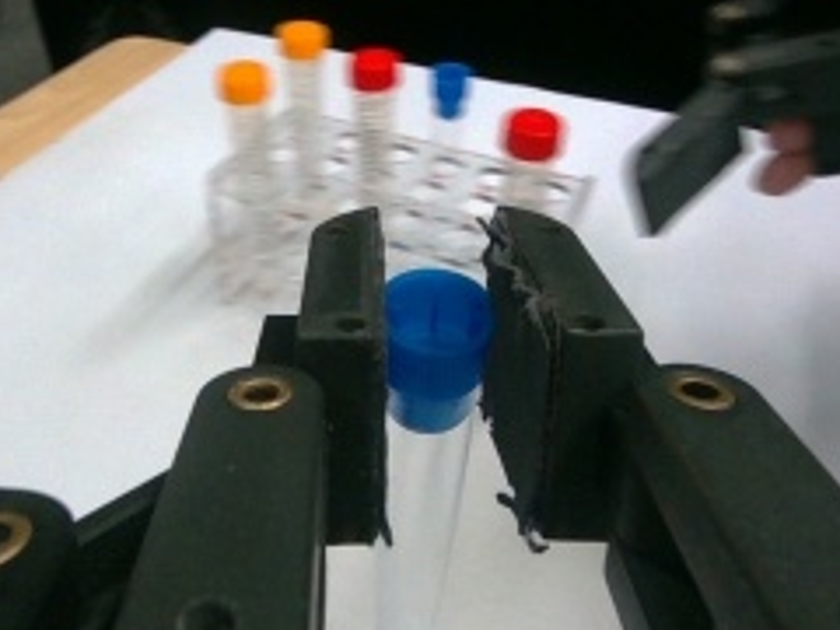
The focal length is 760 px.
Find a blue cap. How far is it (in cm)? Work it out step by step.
Position in the image: (439, 316)
Edge pixels: (437, 271), (437, 432)
Apparent size = 432 − 271 = 161 px
Actual size ≈ 2.1 cm
Distance from the camera = focal length × actual size / apparent size = 760 × 2.1 / 161 = 9.9 cm
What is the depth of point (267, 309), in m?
0.374
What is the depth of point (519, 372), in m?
0.084
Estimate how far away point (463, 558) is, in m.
0.273
